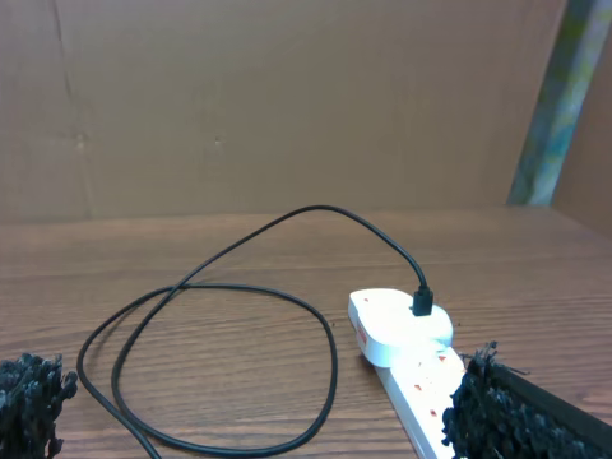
- Left of the end effector or right of it, where's the white adapter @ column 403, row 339?
- Right
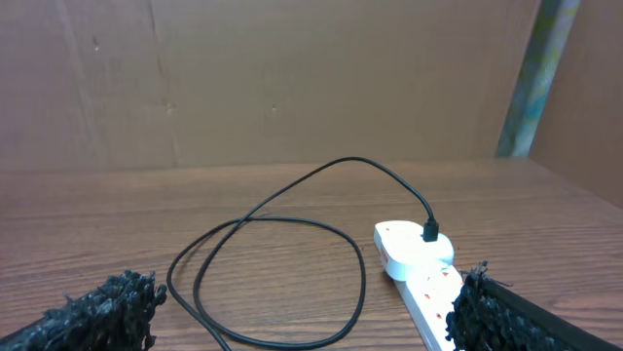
- Left of the end effector or right of it, where's the white adapter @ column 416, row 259?
- Right
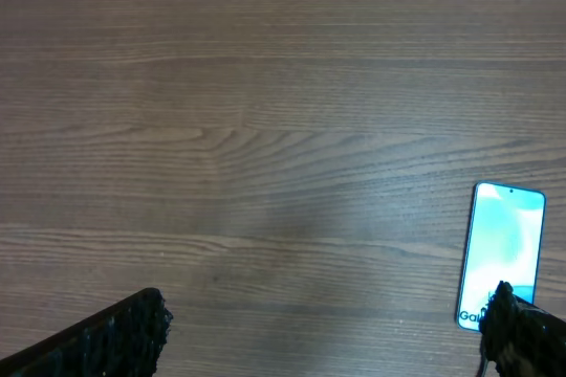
- Left of the end effector or right of it, where's the phone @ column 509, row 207?
- Right
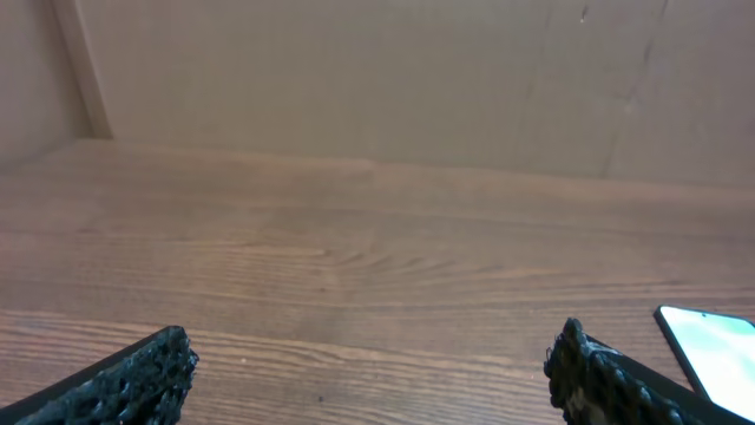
- Left of the end effector or right of it, where's the phone?
- Right
